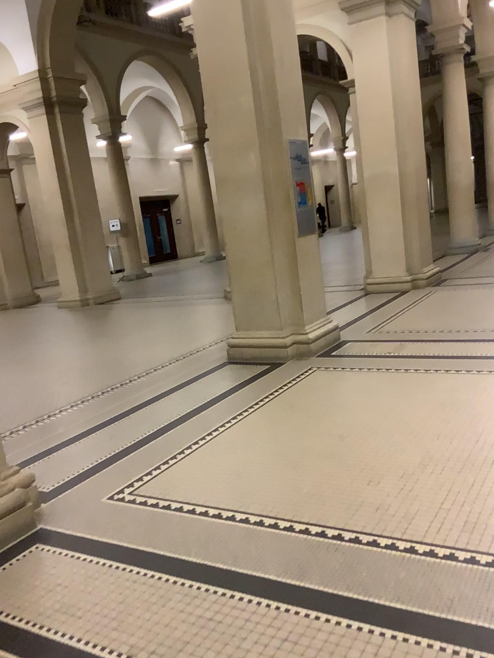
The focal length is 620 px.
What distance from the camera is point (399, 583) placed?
2310 millimetres

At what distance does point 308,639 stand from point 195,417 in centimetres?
258

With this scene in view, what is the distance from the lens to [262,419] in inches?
171

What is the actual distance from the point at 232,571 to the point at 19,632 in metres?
0.83

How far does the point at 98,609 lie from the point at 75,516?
34.6 inches

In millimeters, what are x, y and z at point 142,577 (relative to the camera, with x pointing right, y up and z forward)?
(-436, -1039, 2593)

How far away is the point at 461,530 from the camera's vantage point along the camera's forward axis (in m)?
2.59

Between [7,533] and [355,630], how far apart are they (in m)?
1.81

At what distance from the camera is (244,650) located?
6.81ft

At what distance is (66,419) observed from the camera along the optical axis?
482 centimetres

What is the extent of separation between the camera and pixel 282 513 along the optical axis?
2.96m

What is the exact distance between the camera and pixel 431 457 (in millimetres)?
3361

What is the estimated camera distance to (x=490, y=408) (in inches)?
156

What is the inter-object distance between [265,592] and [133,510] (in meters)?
1.06

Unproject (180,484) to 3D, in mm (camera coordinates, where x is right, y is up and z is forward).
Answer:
(-370, -863, 3444)

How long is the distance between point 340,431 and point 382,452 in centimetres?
44

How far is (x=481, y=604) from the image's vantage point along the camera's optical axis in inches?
84.4

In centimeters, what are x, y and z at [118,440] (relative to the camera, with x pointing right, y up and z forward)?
(-88, -77, 426)
